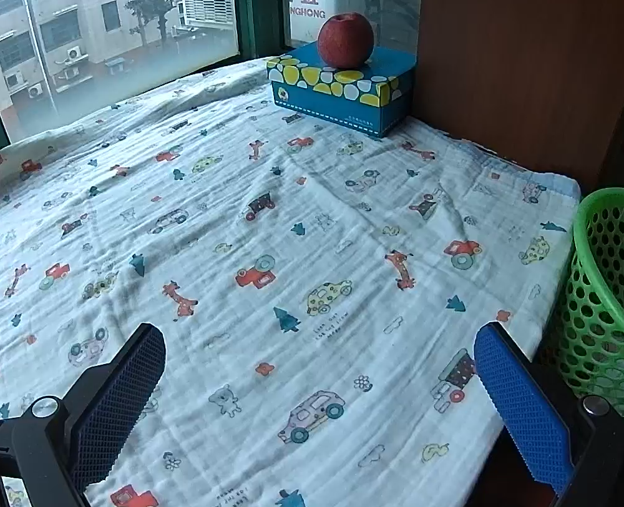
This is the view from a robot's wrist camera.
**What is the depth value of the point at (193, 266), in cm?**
38.3 centimeters

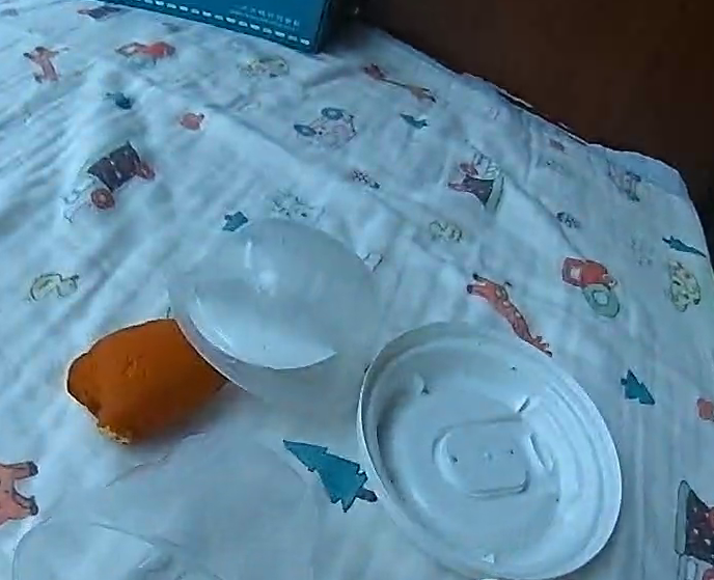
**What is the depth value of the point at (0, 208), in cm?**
22.6 centimeters

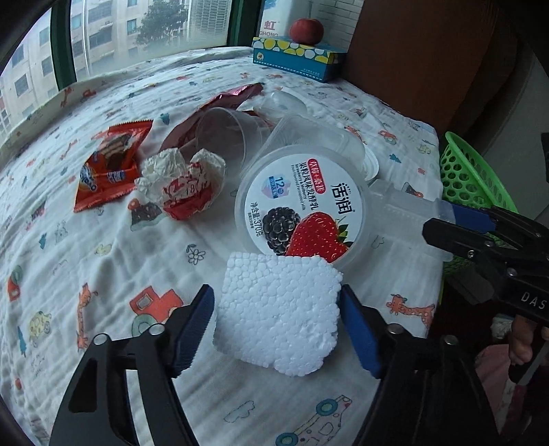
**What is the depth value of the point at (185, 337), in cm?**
7.1 centimeters

